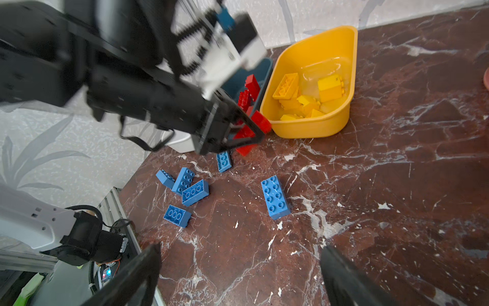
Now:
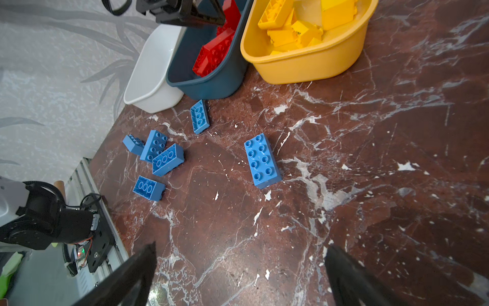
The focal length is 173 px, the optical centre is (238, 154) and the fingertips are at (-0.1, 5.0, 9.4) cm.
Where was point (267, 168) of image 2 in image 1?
[279, 202]
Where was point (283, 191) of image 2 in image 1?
[292, 222]
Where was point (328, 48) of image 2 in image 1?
[324, 119]
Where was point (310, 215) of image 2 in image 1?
[314, 242]
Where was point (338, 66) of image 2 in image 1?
[332, 129]
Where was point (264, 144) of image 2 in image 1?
[277, 184]
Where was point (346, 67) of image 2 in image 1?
[338, 130]
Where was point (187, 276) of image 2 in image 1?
[209, 294]
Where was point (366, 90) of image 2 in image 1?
[353, 148]
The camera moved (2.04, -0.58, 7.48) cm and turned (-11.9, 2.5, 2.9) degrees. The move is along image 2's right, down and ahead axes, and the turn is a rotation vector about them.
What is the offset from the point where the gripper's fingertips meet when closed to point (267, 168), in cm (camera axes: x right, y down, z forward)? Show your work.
In image 1: (279, 202)
Lens distortion: small
Corrected for the turn = (279, 202) rotated by (11.9, -2.5, -2.9) degrees = (271, 163)
Disparity in y = 163 - 168 = -5 px, too small to triangulate
Depth by eye ≈ 21.3 cm
Right of the camera = (x - centre x) * depth / focal length = (267 - 238) * 21.3 / 173 = 3.6 cm
Down from the camera = (y - centre y) * depth / focal length = (168 - 154) * 21.3 / 173 = 1.7 cm
From the fingertips = (right, down, depth) - fingertips = (3.6, 1.7, 21.3) - (-0.1, 5.0, 9.4) = (3.7, -3.3, 11.9) cm
Is that point where the fingertips would close? no
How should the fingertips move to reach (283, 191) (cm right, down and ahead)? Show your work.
In image 1: (292, 222)
Lens distortion: small, but non-square pixels can throw off triangulation
Depth by eye ≈ 21.7 cm
Right of the camera ≈ 5.7 cm
Down from the camera ≈ 4.4 cm
From the fingertips = (right, down, depth) - fingertips = (5.7, 4.4, 21.7) - (-0.1, 5.0, 9.4) = (5.8, -0.6, 12.3) cm
Is that point where the fingertips would close? no
